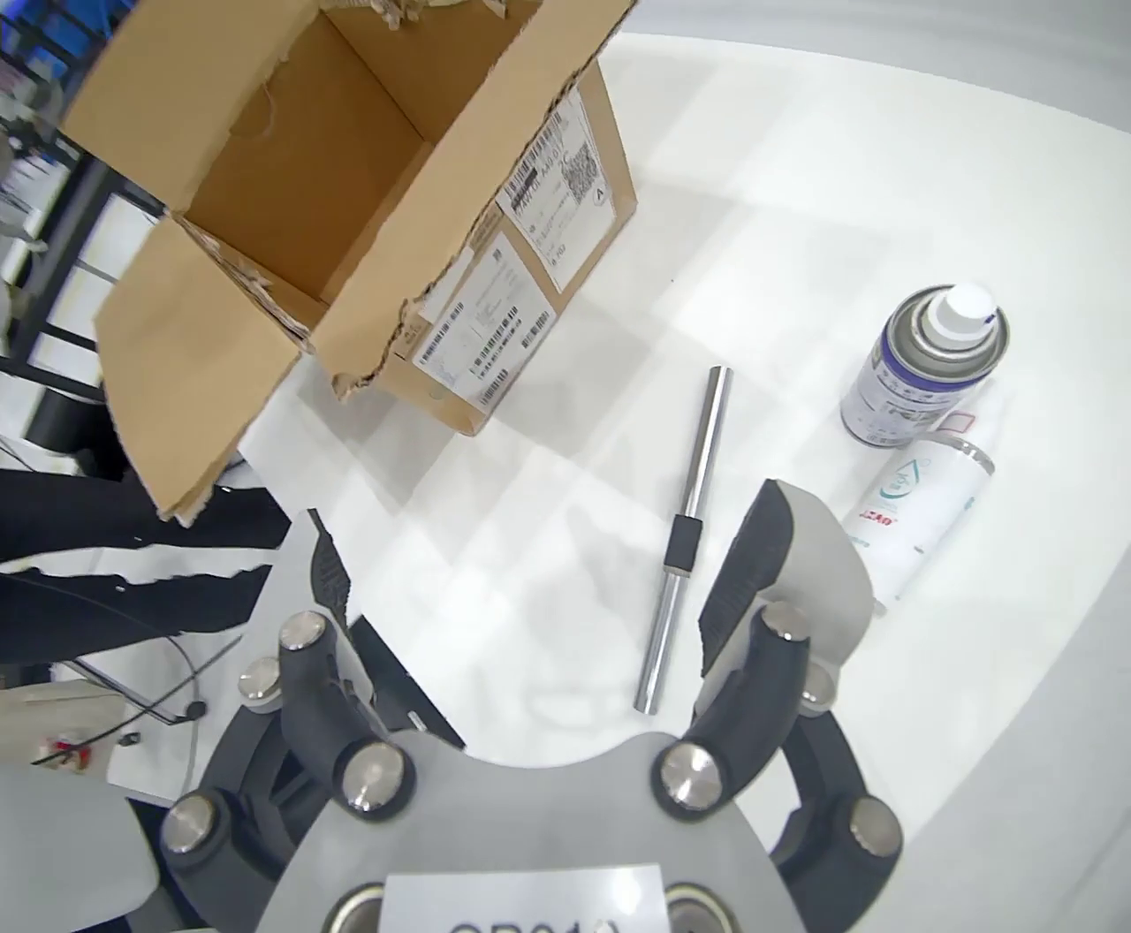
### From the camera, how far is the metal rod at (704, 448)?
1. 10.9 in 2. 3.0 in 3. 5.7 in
1. 10.9 in

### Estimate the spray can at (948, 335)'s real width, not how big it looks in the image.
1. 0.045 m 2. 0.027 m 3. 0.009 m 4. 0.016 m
1. 0.045 m

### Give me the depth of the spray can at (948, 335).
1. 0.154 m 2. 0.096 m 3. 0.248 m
1. 0.154 m

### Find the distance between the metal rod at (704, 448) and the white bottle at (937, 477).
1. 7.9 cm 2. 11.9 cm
2. 11.9 cm

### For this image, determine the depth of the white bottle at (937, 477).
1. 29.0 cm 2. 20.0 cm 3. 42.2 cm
2. 20.0 cm

